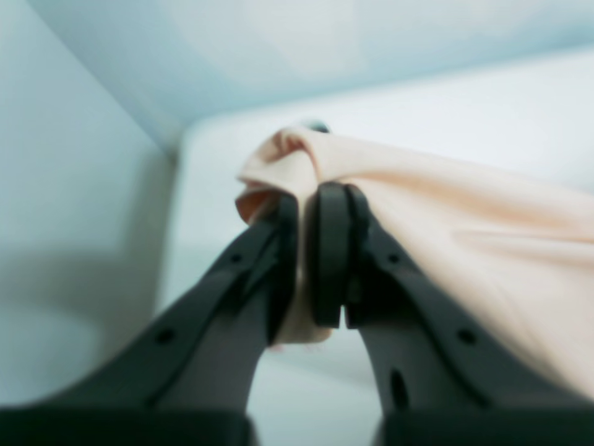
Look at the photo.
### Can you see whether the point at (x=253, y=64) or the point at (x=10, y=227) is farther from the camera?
the point at (x=253, y=64)

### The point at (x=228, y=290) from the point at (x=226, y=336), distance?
about 1.0 cm

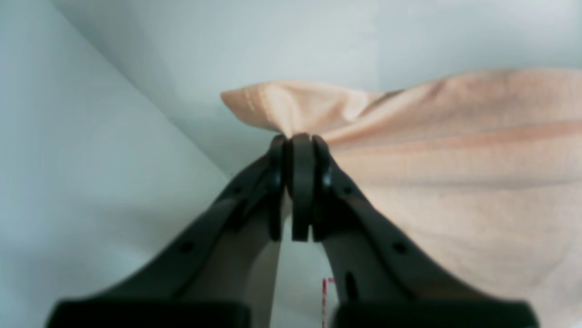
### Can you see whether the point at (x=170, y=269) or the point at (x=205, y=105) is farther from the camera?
the point at (x=205, y=105)

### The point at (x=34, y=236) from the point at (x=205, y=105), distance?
about 40.8 cm

